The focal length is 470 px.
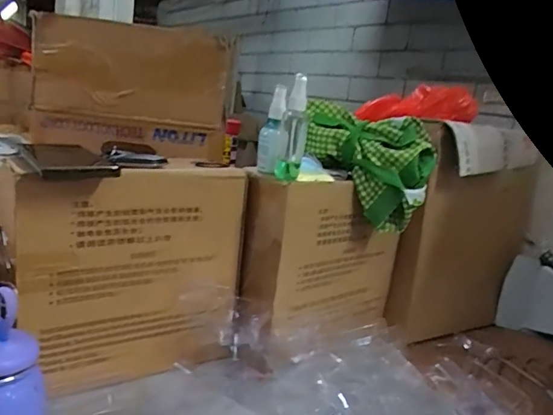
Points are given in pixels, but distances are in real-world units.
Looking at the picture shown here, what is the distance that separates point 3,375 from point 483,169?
726mm

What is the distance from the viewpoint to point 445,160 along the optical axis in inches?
30.42

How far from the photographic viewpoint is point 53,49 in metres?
0.779

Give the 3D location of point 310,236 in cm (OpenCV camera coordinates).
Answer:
(4.7, 4.1, 65.7)

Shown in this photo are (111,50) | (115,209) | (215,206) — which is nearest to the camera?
(115,209)

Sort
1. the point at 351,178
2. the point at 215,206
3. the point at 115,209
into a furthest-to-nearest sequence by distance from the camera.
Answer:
the point at 351,178, the point at 215,206, the point at 115,209

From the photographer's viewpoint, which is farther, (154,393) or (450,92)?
(450,92)

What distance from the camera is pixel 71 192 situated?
0.518 metres

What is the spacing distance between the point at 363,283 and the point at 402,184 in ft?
0.629

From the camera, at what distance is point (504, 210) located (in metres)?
0.926

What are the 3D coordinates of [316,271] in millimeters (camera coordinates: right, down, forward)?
(58, 93, 685)

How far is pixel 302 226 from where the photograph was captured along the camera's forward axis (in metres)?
0.641

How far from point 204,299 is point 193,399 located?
0.131 metres

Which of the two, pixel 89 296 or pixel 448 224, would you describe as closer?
pixel 89 296

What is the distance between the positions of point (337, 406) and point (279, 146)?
336mm

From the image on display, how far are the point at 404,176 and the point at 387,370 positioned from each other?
0.261 metres

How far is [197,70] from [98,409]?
24.44 inches

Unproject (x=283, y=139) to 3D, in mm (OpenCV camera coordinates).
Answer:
(9, -93, 642)

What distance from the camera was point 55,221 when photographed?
0.514 m

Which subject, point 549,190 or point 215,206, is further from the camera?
point 549,190

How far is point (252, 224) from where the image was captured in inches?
25.96

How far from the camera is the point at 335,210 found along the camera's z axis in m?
0.677

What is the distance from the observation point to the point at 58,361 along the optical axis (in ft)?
1.823
